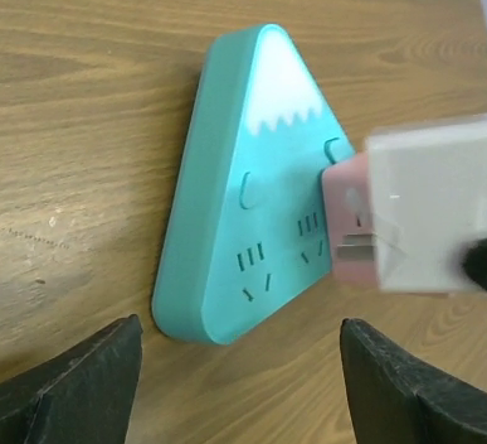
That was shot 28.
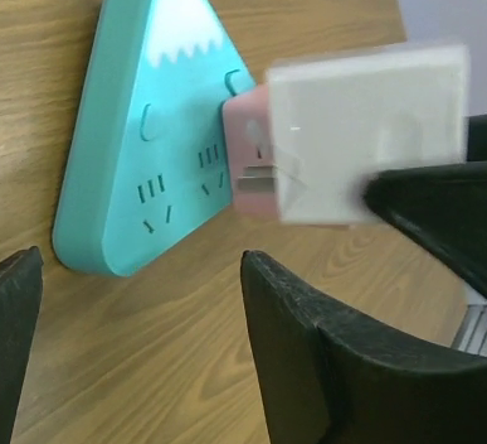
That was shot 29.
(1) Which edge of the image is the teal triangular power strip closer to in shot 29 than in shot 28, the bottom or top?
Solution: top
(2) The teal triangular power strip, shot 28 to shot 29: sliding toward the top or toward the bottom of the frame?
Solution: toward the top
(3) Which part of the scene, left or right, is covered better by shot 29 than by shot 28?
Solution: right
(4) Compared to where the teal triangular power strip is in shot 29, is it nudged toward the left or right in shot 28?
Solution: right
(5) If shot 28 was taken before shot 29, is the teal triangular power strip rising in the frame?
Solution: yes
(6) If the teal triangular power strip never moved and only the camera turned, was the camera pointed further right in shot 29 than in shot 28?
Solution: yes
